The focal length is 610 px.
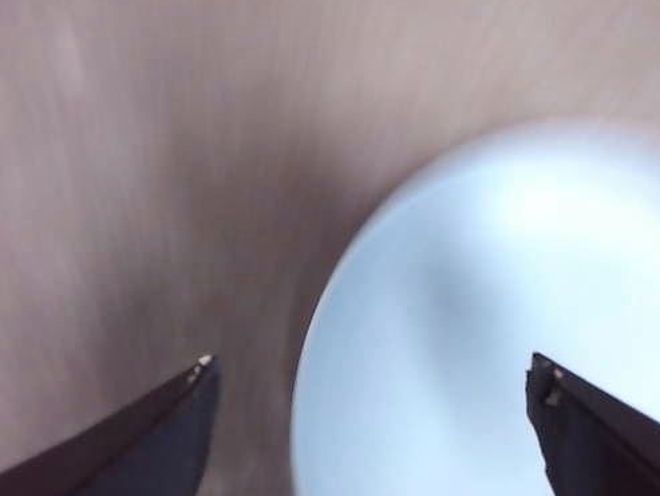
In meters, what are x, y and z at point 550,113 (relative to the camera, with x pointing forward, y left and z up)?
(0.269, -0.099, 0.061)

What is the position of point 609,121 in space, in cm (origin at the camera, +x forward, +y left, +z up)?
(26.8, -12.6, 5.7)

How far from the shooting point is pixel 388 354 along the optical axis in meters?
0.227

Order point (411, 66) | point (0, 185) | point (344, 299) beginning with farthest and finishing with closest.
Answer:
point (411, 66) → point (0, 185) → point (344, 299)

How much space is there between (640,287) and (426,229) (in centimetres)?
9.0

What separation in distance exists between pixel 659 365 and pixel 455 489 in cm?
9.4

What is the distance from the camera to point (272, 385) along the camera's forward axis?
0.230 meters

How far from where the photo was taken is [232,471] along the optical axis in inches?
8.67

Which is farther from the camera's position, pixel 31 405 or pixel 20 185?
pixel 20 185

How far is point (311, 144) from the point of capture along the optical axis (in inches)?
10.33

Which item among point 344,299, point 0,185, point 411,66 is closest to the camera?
point 344,299

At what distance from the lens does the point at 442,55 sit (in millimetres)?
277

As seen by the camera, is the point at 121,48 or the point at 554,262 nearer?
the point at 554,262

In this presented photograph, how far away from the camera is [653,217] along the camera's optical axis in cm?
24.0

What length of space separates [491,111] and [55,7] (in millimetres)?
199

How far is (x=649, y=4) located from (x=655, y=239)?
12.6cm

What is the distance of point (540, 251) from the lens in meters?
0.240

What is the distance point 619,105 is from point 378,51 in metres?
0.113

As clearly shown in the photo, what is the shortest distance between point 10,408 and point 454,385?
161 millimetres

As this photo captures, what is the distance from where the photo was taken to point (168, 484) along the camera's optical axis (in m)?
0.106

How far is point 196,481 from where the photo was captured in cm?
11.7

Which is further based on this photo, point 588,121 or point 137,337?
point 588,121

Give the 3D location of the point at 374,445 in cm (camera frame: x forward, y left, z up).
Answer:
(21.8, -1.6, -7.1)
